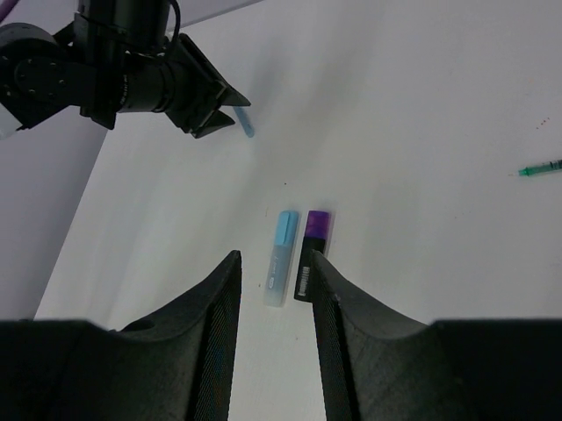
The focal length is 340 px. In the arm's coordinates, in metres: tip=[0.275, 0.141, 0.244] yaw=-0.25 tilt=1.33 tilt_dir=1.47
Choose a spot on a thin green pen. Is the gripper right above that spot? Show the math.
Thin green pen: pixel (541, 168)
Spot straight below the gripper: (405, 314)
Gap right in the picture ≈ 0.139 m
Gap up in the picture ≈ 0.114 m
Picture right, in the arm's axes = (cos(yaw), sin(yaw)) = (cos(-0.25), sin(-0.25)) = (0.969, -0.247)
Picture up, in the arm's axes = (-sin(yaw), cos(yaw)) = (0.247, 0.969)
Move = gap right × picture right + gap up × picture up = 0.139 × (0.969, -0.247) + 0.114 × (0.247, 0.969) = (0.163, 0.076) m
New position = tip + move = (0.275, 0.141) + (0.163, 0.076) = (0.438, 0.217) m
Distance to move = √(0.163² + 0.076²) = 0.180 m
Lined up (within 0.02 m)? 0.180 ≥ 0.02, so no
